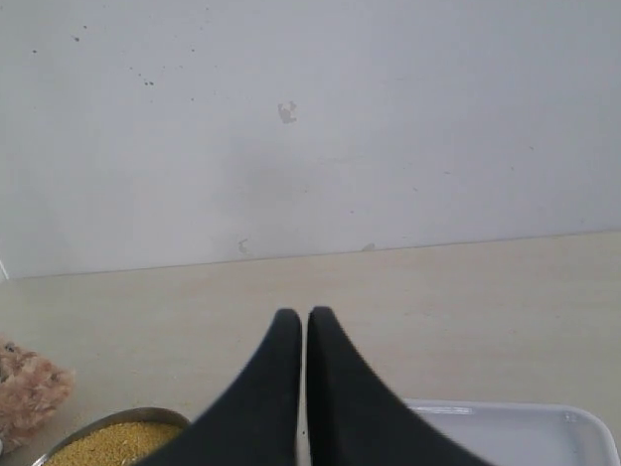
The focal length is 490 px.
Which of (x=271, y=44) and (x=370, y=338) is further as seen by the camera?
(x=271, y=44)

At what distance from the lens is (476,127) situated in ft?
2.157

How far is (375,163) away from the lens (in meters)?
0.711

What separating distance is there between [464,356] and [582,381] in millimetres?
105

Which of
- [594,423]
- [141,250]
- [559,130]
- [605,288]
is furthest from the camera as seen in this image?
[141,250]

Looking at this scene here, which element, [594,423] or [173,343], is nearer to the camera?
[594,423]

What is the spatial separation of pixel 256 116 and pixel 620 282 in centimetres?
50.7

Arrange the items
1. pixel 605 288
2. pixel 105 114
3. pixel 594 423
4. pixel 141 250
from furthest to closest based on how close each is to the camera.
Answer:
pixel 141 250
pixel 105 114
pixel 605 288
pixel 594 423

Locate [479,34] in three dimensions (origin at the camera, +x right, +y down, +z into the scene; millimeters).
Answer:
(210, -247, 605)

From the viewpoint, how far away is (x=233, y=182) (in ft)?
2.535

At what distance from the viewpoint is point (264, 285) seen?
750 mm

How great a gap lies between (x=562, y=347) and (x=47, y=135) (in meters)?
0.788

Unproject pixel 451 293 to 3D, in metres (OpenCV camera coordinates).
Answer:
(0.176, 0.075, 0.619)

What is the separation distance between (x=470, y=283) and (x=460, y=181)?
5.98 inches

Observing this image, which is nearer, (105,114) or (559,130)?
(559,130)

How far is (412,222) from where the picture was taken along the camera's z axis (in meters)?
0.739

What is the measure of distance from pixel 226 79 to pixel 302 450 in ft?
1.634

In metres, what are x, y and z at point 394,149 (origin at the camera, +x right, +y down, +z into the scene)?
(0.121, -0.119, 0.695)

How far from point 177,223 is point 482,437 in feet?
1.923

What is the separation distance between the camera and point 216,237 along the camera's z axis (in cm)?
82.8

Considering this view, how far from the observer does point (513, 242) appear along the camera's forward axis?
709 millimetres

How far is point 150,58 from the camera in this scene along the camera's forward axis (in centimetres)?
70.1

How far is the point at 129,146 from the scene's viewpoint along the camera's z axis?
0.777 meters
